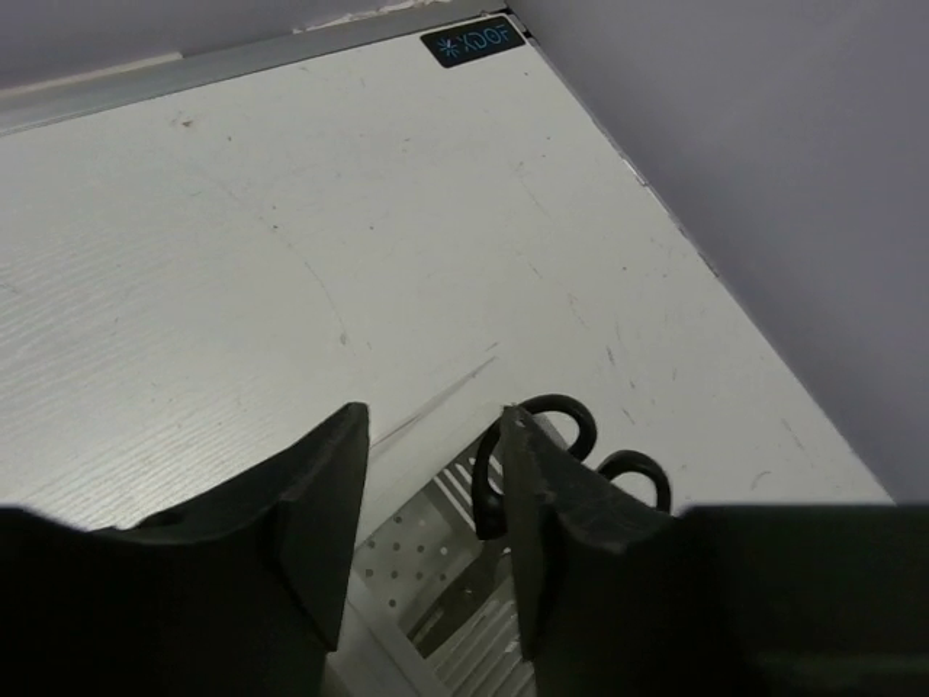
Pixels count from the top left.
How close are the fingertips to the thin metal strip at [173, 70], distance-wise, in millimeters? 325mm.
